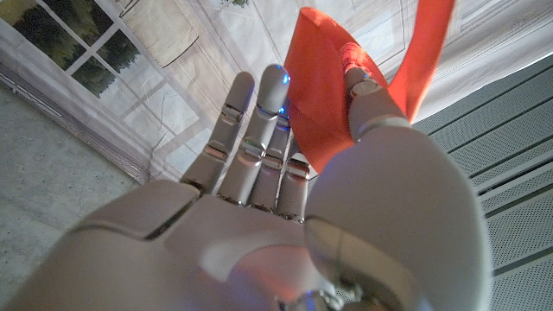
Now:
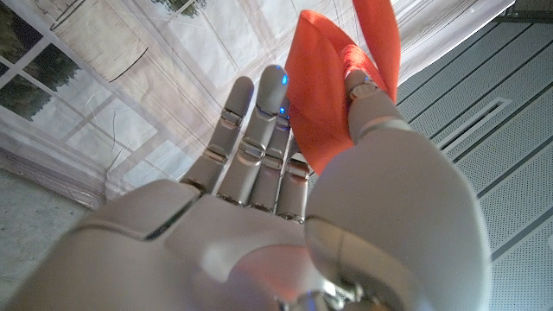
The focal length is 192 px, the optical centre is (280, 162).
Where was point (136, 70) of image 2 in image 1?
[186, 58]
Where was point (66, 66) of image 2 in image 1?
[129, 50]
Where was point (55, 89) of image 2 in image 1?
[119, 71]
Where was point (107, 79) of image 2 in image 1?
[161, 64]
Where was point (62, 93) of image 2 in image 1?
[124, 75]
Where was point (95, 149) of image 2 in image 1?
[145, 129]
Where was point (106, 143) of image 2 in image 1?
[154, 125]
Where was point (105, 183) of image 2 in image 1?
[151, 161]
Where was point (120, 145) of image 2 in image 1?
[166, 128]
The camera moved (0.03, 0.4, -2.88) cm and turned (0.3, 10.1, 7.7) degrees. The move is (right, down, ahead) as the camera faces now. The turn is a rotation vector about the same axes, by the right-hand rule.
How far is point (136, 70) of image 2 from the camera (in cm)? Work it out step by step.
Match in image 1: (186, 58)
Lens distortion: small, but non-square pixels can throw off triangulation
Estimated depth ≈ 43.4 cm
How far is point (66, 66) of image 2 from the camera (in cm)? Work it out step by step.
Match in image 1: (129, 50)
Lens distortion: small, but non-square pixels can throw off triangulation
Estimated depth ≈ 39.3 cm
